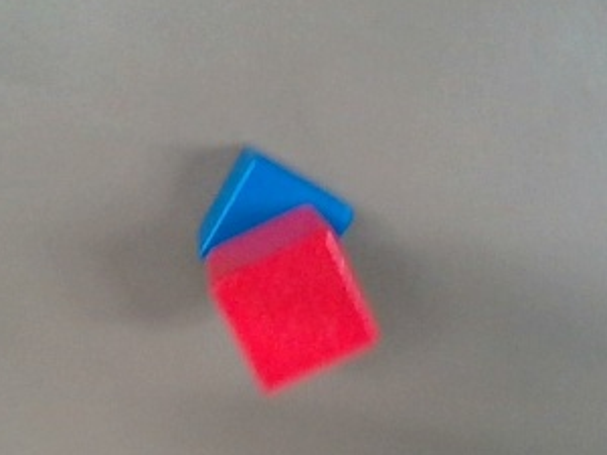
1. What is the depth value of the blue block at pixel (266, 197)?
Approximately 32.9 centimeters.
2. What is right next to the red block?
A blue block is right next to the red block.
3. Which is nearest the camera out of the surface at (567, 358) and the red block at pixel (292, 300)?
The red block at pixel (292, 300).
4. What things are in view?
A red block and a blue block on a plain grey surface.
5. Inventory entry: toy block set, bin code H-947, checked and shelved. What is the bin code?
The bin code is H-947.
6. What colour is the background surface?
Grey.
